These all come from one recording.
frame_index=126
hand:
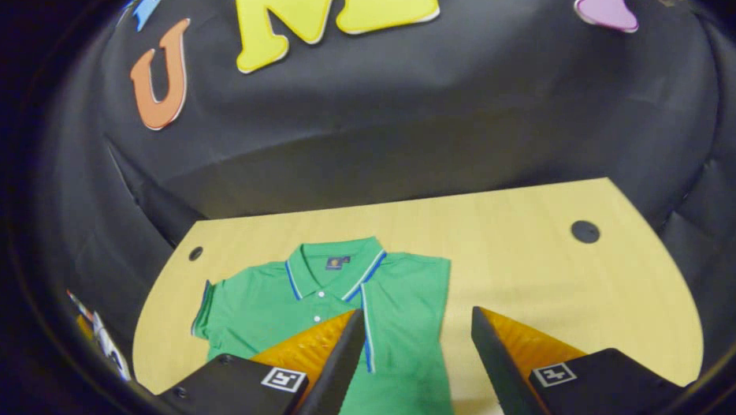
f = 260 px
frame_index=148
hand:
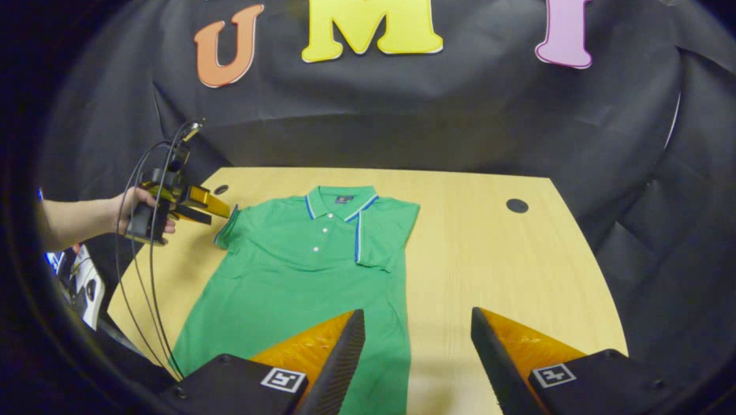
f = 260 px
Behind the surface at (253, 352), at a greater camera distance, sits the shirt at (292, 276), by 12.8 cm.
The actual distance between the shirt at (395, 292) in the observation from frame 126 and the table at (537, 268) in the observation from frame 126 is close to 20.5 cm.
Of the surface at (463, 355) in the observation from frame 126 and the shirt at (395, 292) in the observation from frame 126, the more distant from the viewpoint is the shirt at (395, 292) in the observation from frame 126.
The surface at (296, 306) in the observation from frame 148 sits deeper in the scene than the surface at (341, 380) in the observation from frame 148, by 28.4 cm.
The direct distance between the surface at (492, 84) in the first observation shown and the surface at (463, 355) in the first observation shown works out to 41.3 cm.
